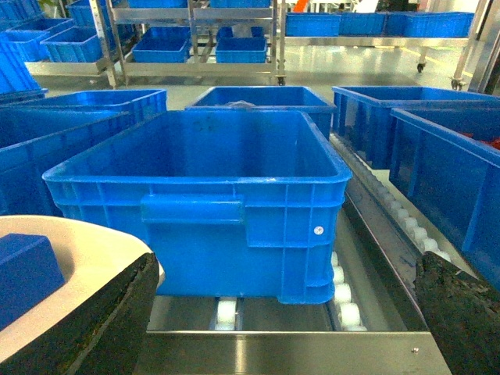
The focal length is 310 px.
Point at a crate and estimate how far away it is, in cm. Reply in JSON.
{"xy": [231, 194], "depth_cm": 31.4}
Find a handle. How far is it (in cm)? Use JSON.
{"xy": [160, 208], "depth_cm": 31.0}
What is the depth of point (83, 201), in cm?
32.5
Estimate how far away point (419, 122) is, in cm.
58.5
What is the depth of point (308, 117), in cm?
62.8
